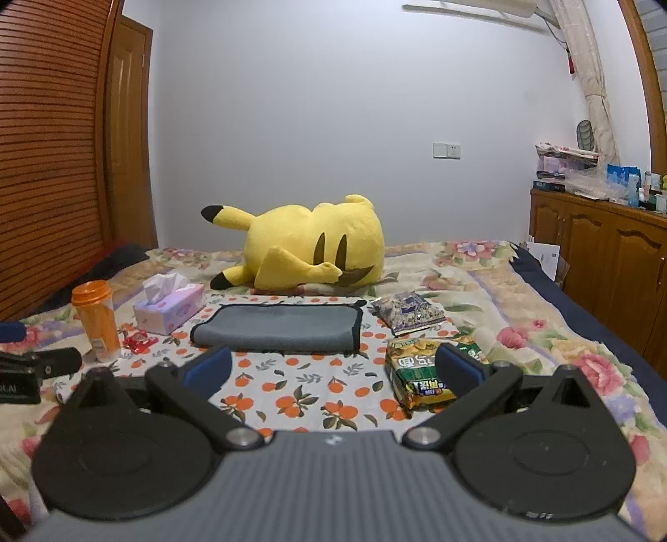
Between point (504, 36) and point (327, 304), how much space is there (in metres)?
2.15

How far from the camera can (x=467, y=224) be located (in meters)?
1.80

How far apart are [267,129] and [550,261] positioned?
1854mm

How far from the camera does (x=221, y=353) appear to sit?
4.54 inches

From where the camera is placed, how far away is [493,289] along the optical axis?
0.76 meters

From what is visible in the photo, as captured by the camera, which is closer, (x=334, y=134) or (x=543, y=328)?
(x=543, y=328)

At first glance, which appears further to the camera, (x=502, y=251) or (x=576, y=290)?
(x=576, y=290)

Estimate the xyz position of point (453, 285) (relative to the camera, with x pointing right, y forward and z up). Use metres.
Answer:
(0.332, 0.822, -0.033)

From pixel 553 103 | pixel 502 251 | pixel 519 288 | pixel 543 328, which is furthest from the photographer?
pixel 553 103

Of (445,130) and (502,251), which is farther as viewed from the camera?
(445,130)

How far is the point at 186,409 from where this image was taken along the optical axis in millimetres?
63

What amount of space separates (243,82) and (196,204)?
34.71 inches

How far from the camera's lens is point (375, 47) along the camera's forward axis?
4.990 ft

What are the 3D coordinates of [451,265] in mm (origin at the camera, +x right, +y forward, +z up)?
(386, 976, 27)

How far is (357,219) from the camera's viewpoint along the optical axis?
793 mm

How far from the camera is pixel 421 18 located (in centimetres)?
141.9

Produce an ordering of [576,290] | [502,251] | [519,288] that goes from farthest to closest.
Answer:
[576,290] → [502,251] → [519,288]

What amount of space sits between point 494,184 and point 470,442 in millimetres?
2012

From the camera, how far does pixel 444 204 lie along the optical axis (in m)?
1.78

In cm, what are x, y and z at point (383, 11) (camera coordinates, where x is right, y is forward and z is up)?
(31.1, 142.5, 168.8)

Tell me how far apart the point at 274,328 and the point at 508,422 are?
1.722 feet

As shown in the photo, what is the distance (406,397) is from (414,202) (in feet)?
5.29

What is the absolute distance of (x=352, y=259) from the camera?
2.576 ft
